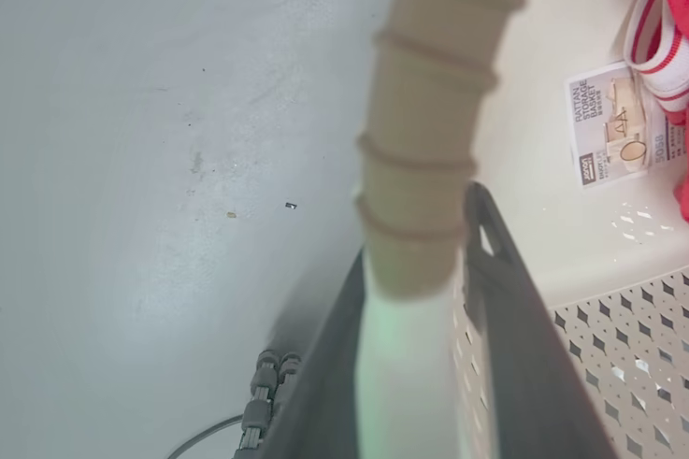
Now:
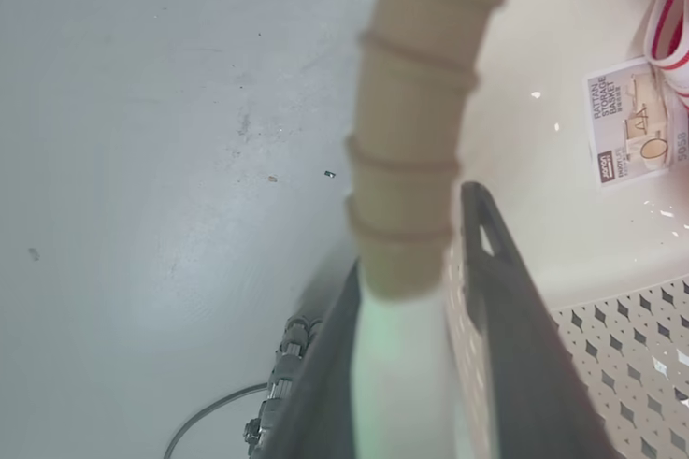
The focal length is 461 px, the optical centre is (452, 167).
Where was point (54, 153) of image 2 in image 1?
[3, 203]
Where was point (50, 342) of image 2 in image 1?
[21, 390]
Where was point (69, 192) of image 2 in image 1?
[23, 241]
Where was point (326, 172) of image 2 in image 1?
[287, 204]
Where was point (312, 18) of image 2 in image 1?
[259, 47]
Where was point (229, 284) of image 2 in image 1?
[197, 322]
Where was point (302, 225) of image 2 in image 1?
[266, 259]
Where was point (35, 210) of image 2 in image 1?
out of view
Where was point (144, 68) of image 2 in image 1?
[87, 111]
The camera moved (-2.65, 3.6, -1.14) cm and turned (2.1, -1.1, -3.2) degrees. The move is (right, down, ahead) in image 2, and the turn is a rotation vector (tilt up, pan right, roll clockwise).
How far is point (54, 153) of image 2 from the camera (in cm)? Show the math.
Match in image 1: (3, 203)
Lens distortion: too large to triangulate
Depth by eye ≈ 40.0 cm
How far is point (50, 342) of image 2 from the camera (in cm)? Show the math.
Match in image 1: (21, 390)
Lens distortion: too large to triangulate
Depth by eye ≈ 43.7 cm
